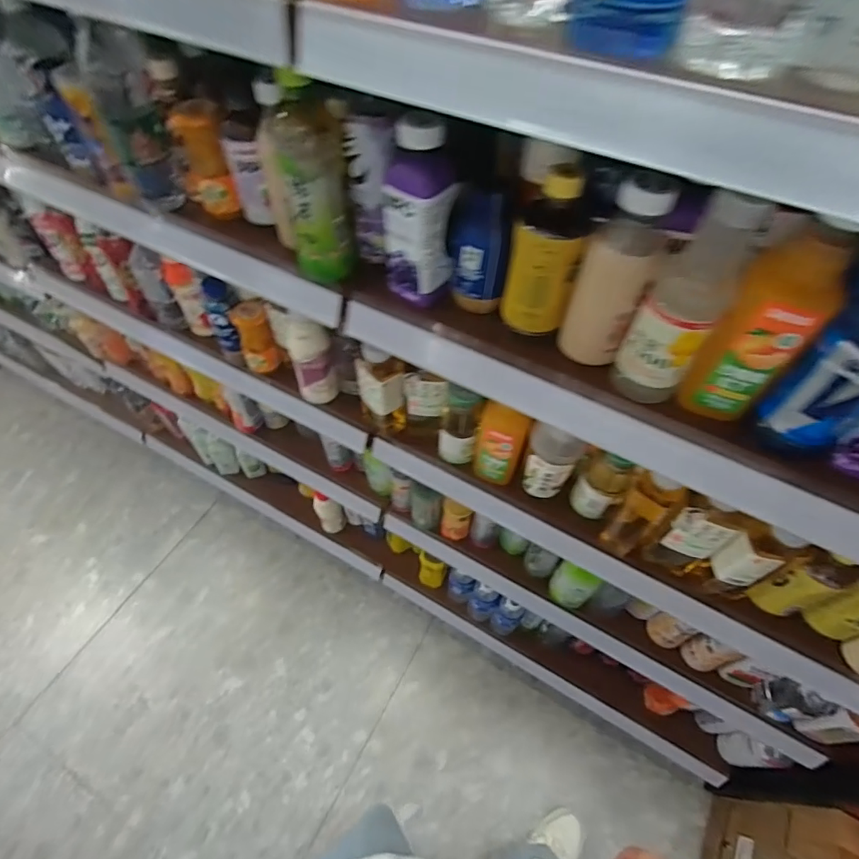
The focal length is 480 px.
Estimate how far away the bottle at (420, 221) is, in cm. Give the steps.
Edges: (428, 114), (409, 302)
Actual size ≈ 19.4 cm
Size in pixels = √((428 - 409)² + (302 - 114)²) = 189 px
Distance from the camera = focal length · actual size / size in pixels = 480 · 19.4 / 189 = 49.3 cm
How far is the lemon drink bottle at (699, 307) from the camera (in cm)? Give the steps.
Edges: (751, 196), (627, 397)
Actual size ≈ 20.3 cm
Size in pixels = √((751 - 627)² + (397 - 196)²) = 236 px
Distance from the camera = focal length · actual size / size in pixels = 480 · 20.3 / 236 = 41.3 cm
